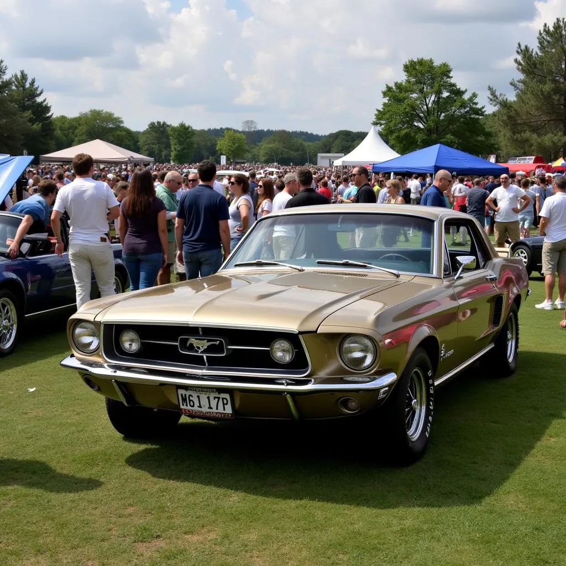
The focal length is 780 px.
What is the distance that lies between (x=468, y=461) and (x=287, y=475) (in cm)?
118

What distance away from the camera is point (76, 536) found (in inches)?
153

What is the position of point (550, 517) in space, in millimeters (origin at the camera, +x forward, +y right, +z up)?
(4094, 1399, -1228)

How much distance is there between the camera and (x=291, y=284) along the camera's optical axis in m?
5.16

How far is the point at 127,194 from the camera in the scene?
8.61 meters

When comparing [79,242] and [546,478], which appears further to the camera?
[79,242]

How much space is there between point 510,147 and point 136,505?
6814 centimetres

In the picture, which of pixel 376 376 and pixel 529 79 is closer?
pixel 376 376

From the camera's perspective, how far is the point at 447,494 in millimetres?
4383

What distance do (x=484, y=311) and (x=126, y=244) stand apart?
412 cm

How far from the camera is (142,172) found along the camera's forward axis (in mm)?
8672

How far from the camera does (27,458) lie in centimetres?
509

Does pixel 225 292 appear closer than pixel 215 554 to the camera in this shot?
No

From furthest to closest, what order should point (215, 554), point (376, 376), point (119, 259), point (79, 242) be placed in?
point (119, 259) → point (79, 242) → point (376, 376) → point (215, 554)

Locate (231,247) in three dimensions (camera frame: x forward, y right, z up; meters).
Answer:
(10.05, -0.66, 0.46)

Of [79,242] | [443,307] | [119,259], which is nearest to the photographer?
[443,307]

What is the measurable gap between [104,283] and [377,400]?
4.69m

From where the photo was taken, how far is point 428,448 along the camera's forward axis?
17.1 feet

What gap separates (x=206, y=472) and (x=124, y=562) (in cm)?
120

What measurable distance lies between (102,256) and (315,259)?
3.11 meters

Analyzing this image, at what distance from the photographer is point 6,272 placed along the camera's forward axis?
8352 mm

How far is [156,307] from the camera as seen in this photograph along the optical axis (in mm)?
4789

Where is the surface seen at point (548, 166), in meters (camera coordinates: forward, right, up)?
(53.84, 18.29, 8.05)
